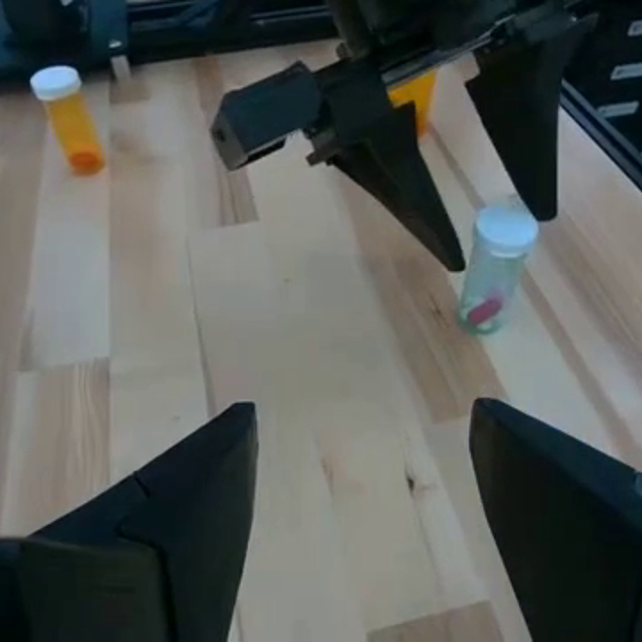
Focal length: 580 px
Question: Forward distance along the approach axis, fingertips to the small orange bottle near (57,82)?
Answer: 10.3 inches

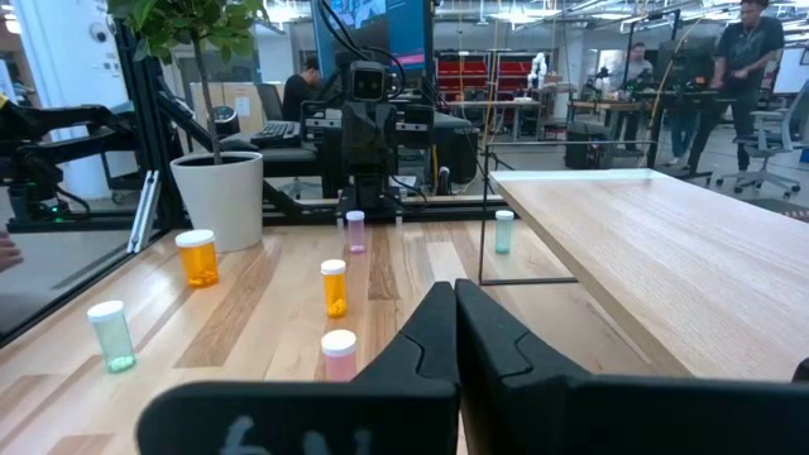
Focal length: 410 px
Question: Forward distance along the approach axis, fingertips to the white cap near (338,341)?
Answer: 6.4 inches

